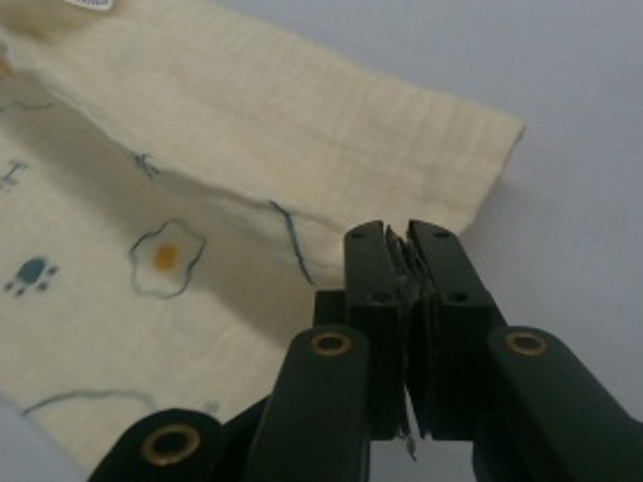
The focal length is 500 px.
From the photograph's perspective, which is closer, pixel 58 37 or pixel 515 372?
pixel 515 372

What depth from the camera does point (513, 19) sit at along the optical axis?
0.216 m

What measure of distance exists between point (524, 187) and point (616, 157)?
0.036 meters

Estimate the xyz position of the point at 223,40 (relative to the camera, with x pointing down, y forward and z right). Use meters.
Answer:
(-0.085, 0.213, -0.041)

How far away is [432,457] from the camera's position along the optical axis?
0.441ft

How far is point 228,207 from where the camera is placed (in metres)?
0.164

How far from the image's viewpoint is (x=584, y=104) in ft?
0.610

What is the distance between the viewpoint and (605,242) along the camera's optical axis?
156mm

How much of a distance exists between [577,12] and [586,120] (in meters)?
0.066

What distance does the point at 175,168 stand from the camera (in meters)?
0.171

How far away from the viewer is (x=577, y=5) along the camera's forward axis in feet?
0.706

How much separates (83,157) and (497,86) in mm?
166

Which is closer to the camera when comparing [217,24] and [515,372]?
[515,372]

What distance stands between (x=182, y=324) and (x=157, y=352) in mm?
11

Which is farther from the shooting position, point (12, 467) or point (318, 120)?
point (318, 120)

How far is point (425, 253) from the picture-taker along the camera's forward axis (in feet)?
0.306

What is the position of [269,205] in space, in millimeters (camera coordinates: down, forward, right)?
(-12, 163, -16)
